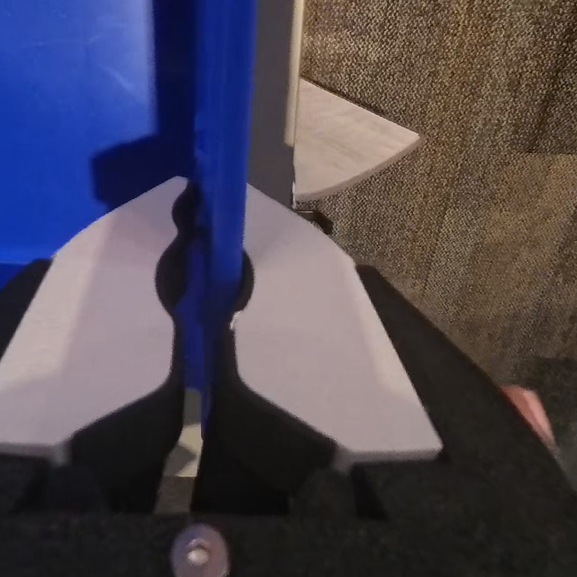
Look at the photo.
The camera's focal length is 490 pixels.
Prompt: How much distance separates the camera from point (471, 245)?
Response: Point (471, 245) sits about 110.2 centimeters away.

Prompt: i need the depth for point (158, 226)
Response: About 10.1 centimeters.

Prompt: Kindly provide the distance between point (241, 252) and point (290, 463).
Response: approx 3.8 centimeters

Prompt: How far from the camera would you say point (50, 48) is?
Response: About 14.9 centimeters from the camera.

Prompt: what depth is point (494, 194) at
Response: It's about 103.6 centimeters away.

